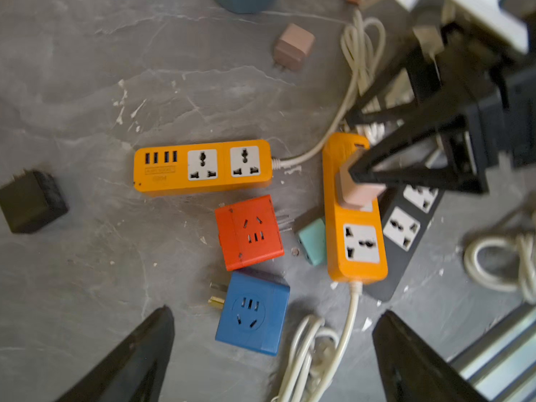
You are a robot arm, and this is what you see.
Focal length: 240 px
How far ahead of your fingertips is the blue cube adapter, counting only the way the gripper faces (cm)? Reply in plain English.
The forward offset of the blue cube adapter from the gripper's fingertips along the gripper's pointing direction is 8.7 cm.
What direction, left or right, puts the gripper in line with the blue cube adapter? Reply in plain English.
Relative to the end effector, the blue cube adapter falls on the left.
distance gripper fingertips→the orange power strip (cm)? Reply in plain English.
The distance from the fingertips to the orange power strip is 13.8 cm.
